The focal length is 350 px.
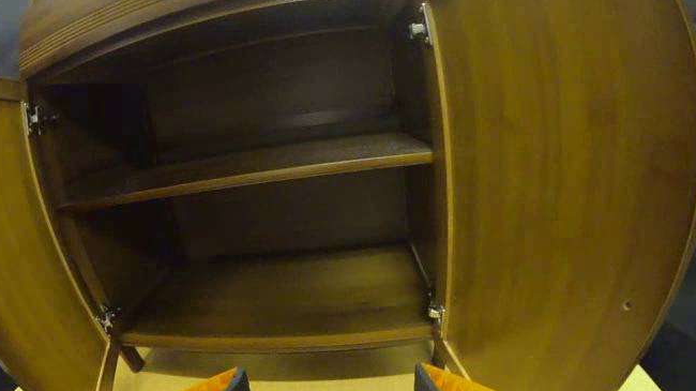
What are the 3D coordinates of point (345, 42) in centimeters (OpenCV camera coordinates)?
(-0.2, -34.2, 61.2)

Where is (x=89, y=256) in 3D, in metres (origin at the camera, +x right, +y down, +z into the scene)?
(-0.422, 0.105, 0.435)

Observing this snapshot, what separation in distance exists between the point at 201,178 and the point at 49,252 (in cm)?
27.5

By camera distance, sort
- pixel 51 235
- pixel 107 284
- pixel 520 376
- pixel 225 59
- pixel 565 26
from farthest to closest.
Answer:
1. pixel 225 59
2. pixel 107 284
3. pixel 51 235
4. pixel 520 376
5. pixel 565 26

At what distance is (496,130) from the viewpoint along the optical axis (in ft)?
0.784

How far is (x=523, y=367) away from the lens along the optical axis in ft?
0.696

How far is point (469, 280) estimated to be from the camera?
327 mm

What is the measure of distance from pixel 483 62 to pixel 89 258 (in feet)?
1.992

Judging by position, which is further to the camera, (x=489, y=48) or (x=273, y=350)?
(x=273, y=350)

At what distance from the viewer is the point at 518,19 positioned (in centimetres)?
16.7

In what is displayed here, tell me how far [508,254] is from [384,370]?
0.358 meters

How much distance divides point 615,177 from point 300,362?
555 millimetres

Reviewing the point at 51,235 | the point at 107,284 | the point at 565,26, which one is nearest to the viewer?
the point at 565,26

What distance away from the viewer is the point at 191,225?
75.0 centimetres

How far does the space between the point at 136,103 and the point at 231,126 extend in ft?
0.747

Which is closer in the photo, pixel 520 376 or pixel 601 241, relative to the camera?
pixel 601 241

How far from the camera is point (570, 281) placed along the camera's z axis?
164 millimetres

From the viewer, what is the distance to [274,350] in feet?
1.460

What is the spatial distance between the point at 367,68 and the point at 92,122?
0.526 meters

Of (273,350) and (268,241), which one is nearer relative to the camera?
(273,350)

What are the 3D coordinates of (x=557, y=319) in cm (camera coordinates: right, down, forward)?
(13.4, 8.5, 17.4)

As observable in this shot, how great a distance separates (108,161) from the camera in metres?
0.512

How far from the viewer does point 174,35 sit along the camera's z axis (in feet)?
1.174
